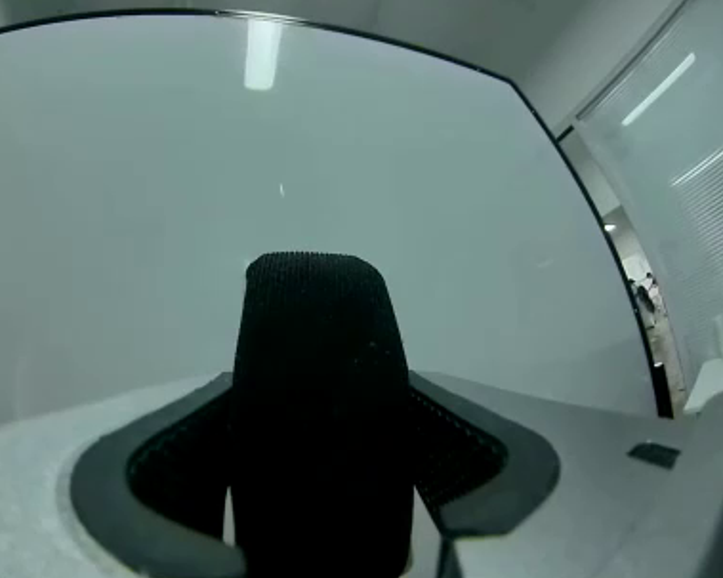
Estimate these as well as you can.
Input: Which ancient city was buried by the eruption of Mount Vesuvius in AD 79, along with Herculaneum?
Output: Pompeii
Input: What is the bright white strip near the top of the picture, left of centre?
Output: It looks like the reflection of a ceiling light on the glossy panel.
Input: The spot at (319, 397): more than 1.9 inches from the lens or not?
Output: yes
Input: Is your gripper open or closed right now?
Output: It looks closed.
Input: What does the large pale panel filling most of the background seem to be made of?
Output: It seems to be made of glass or another smooth, glossy material.
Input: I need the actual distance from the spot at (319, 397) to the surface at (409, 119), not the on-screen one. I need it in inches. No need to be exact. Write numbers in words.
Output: twelve inches
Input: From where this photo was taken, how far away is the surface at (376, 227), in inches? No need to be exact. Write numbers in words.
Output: eight inches
